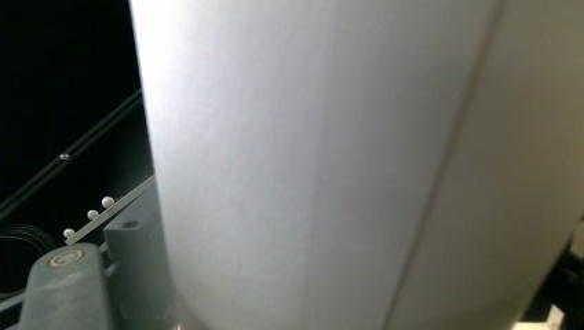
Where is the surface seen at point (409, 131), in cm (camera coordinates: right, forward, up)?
(1.8, 4.6, 0.5)

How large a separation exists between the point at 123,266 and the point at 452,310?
0.08 meters

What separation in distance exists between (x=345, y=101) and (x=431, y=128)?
0.01 meters

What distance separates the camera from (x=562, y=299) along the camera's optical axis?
0.07 meters

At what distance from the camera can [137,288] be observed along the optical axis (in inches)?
2.92

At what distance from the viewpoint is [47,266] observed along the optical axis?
0.210 ft

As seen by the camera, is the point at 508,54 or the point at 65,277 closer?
the point at 508,54

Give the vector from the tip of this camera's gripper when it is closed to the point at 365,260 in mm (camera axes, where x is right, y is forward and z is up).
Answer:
(5, -57, -10)

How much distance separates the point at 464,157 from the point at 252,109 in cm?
3.5

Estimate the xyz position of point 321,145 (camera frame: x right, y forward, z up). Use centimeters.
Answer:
(0.5, 4.9, 0.3)

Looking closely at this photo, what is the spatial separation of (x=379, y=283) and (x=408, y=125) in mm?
31

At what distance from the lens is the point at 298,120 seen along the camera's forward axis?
0.160 ft

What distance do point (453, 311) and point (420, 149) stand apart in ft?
0.13

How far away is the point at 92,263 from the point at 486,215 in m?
0.08

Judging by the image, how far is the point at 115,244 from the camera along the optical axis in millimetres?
70

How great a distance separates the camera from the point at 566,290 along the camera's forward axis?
6.8 centimetres

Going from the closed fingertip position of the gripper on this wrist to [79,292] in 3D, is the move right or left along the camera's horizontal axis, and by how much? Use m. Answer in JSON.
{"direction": "left", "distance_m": 0.051}

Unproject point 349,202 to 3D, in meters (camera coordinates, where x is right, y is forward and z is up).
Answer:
(0.010, 0.052, -0.006)

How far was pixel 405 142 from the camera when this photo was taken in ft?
0.15

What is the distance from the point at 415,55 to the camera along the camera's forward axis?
1.66 inches

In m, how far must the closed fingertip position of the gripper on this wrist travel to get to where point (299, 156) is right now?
0.06

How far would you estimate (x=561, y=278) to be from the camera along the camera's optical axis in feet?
0.23
